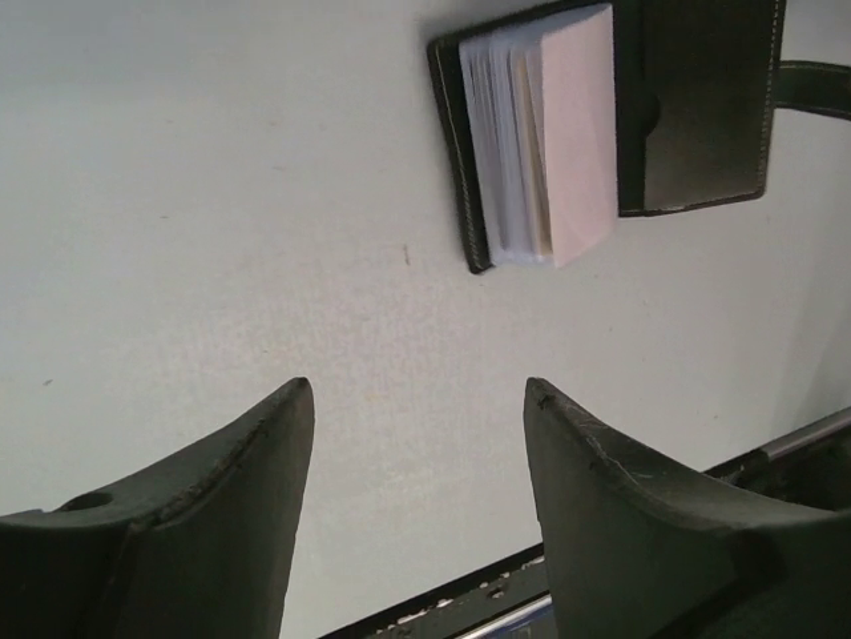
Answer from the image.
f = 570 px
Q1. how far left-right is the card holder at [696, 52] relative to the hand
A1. 4.5 in right

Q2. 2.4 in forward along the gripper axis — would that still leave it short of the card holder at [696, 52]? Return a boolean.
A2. true

